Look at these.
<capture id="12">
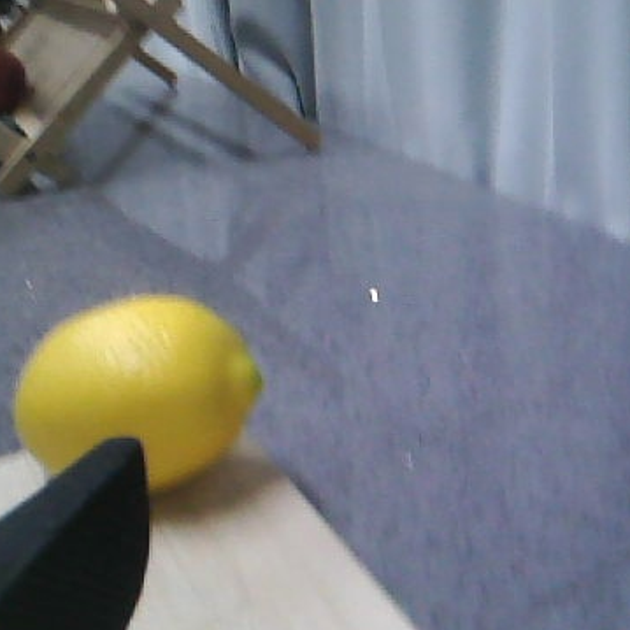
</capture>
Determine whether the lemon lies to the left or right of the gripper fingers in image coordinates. Left.
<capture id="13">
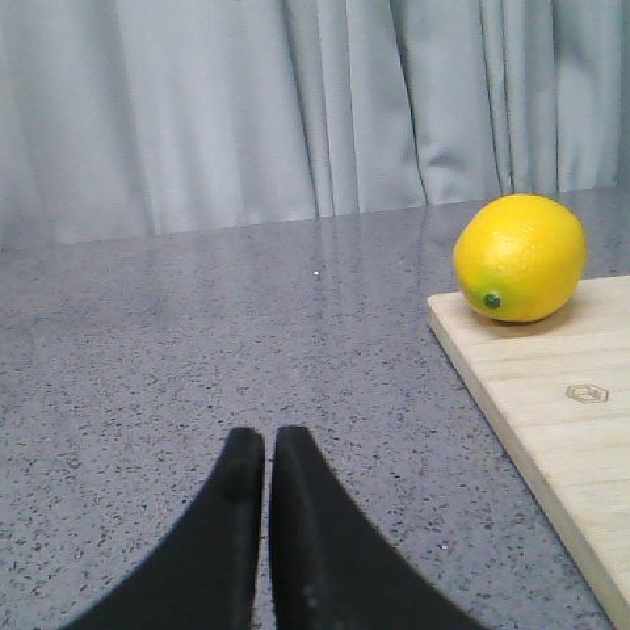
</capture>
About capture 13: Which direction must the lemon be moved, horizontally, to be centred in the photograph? Left.
